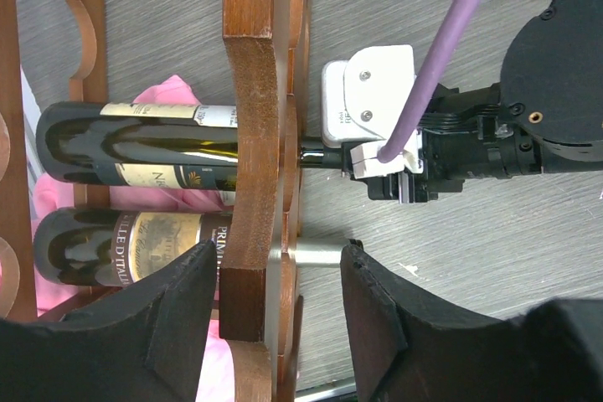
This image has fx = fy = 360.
Input: For the shortest reach from an image edge to the wine bottle at (114,144), should the arm enter from the left or right edge?
1) right
2) left
Output: 2) left
Input: Coming at the wine bottle at (114,144) from the side opposite the gripper: is that from the right or left in the image?
1) right
2) left
Output: 2) left
